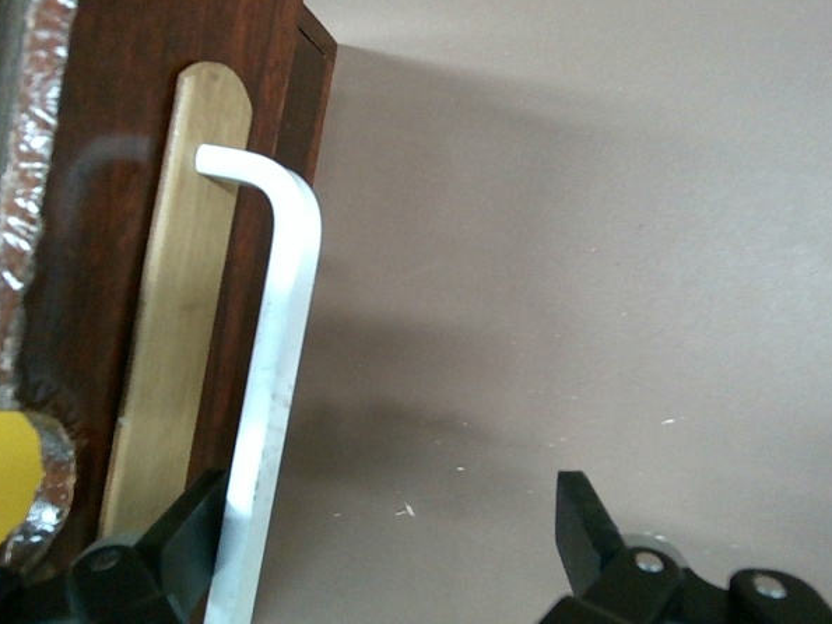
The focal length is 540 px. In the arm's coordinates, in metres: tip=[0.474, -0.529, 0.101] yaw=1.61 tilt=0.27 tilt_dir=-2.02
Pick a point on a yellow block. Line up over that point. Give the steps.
Yellow block: pixel (11, 473)
Where the gripper would land: (461, 426)
Error right in the image ~ -0.064 m
Error up in the image ~ 0.024 m (measured in the arm's xy plane; from this camera angle, the point appears below the landing spot)
Image right, in the arm's axes = (cos(yaw), sin(yaw)) = (cos(1.61), sin(1.61)) = (-0.039, 0.999)
Image up, in the arm's axes = (-sin(yaw), cos(yaw)) = (-0.999, -0.039)
Move = error right * image right + error up * image up = -0.064 * (-0.039, 0.999) + 0.024 * (-0.999, -0.039) = (-0.021, -0.065) m
Target = tip + move = (0.474, -0.529) + (-0.021, -0.065) = (0.453, -0.594) m
Length of the move = sqrt((-0.021)**2 + (-0.065)**2) = 0.068 m
Lined up already (within 0.02 m)? 0.068 >= 0.02, so no
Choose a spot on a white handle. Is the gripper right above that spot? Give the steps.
White handle: pixel (294, 245)
Where the gripper would land: (461, 426)
Error right in the image ~ -0.011 m
Error up in the image ~ 0.072 m
Image right, in the arm's axes = (cos(yaw), sin(yaw)) = (cos(1.61), sin(1.61)) = (-0.039, 0.999)
Image up, in the arm's axes = (-sin(yaw), cos(yaw)) = (-0.999, -0.039)
Move = error right * image right + error up * image up = -0.011 * (-0.039, 0.999) + 0.072 * (-0.999, -0.039) = (-0.071, -0.014) m
Target = tip + move = (0.474, -0.529) + (-0.071, -0.014) = (0.403, -0.543) m
Length of the move = sqrt((-0.071)**2 + (-0.014)**2) = 0.072 m
Lined up (within 0.02 m)? 0.072 >= 0.02, so no
